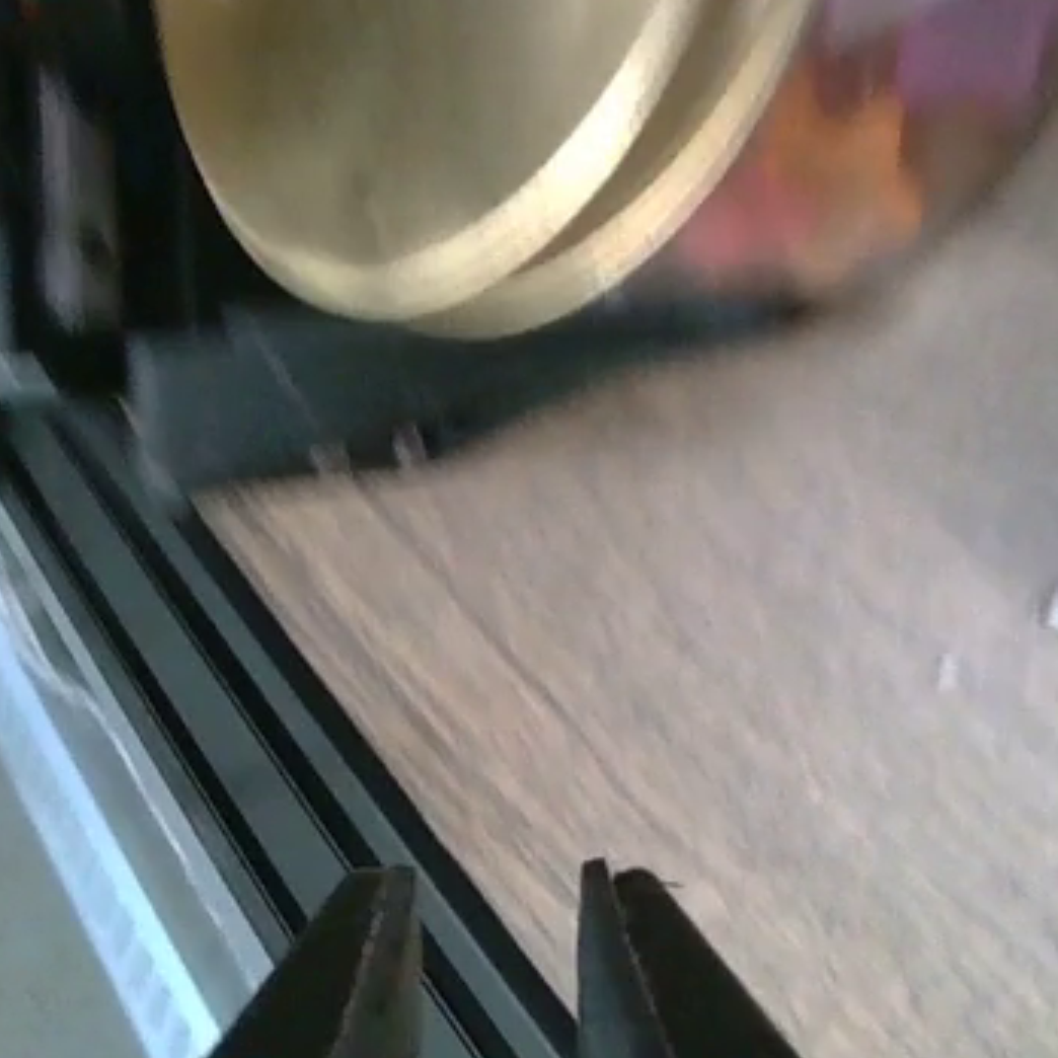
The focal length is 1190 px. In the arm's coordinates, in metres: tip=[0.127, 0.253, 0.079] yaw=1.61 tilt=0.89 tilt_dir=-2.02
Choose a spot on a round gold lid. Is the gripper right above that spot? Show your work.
Round gold lid: pixel (454, 22)
Spot straight below the gripper: (930, 767)
Error right in the image ≈ -0.016 m
Error up in the image ≈ 0.079 m
Image right, in the arm's axes = (cos(yaw), sin(yaw)) = (cos(1.61), sin(1.61)) = (-0.039, 0.999)
Image up, in the arm's axes = (-sin(yaw), cos(yaw)) = (-0.999, -0.039)
Move = error right · image right + error up · image up = -0.016 · (-0.039, 0.999) + 0.079 · (-0.999, -0.039) = (-0.078, -0.019) m
Goal = tip + move = (0.127, 0.253) + (-0.078, -0.019) = (0.049, 0.234) m
Length of the move = √((-0.078)² + (-0.019)²) = 0.080 m
Lined up (within 0.02 m)? 0.080 ≥ 0.02, so no
